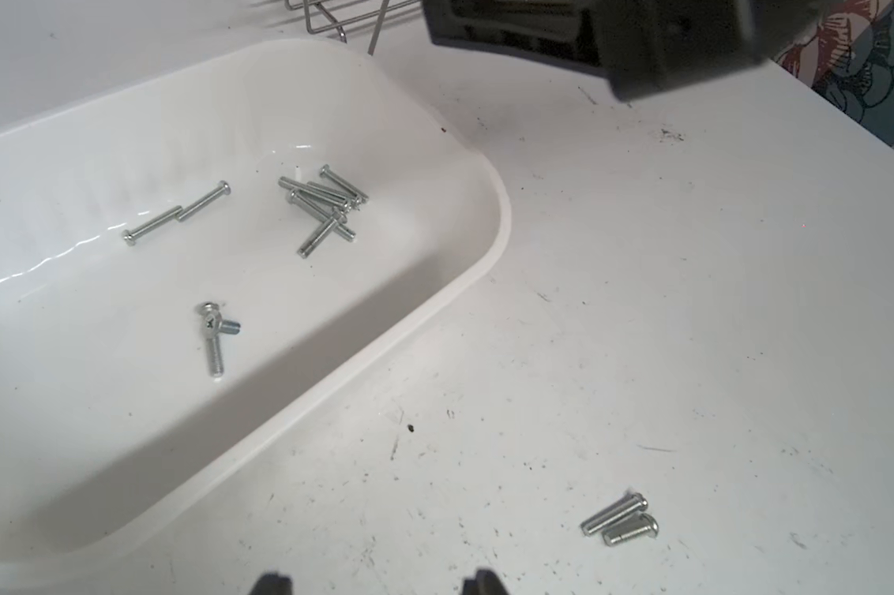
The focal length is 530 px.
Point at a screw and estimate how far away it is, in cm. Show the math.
Location: (175, 209)
Opposite edges: (124, 239), (181, 211)
Apparent size = sqrt((181 - 124)^2 + (239 - 211)^2) = 64 px
Physical size: about 3.1 cm
Distance from the camera = focal length * physical size / apparent size = 530 * 3.1 / 64 = 25.7 cm
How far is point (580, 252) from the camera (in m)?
0.32
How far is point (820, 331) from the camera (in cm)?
32.3
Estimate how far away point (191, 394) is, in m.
0.24
